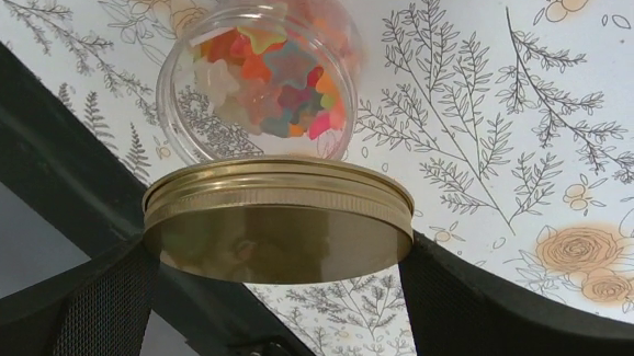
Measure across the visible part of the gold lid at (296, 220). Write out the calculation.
True size ≈ 7.1 cm
Endpoints: (145, 220), (410, 220)
Apparent size = 410 - 145 = 265 px
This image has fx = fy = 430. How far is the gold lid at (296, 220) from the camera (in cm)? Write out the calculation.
Distance from the camera = focal length · true size / apparent size = 430 · 7.1 / 265 = 11.5 cm
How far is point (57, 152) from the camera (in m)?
0.31
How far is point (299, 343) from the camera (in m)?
0.41
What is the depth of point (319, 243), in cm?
12.5
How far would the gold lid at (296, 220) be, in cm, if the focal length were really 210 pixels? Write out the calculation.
Distance from the camera = focal length · true size / apparent size = 210 · 7.1 / 265 = 5.6 cm
